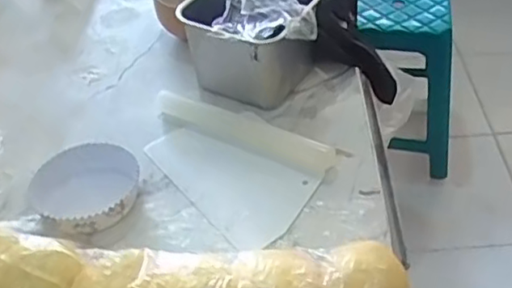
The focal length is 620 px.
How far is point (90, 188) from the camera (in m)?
0.593
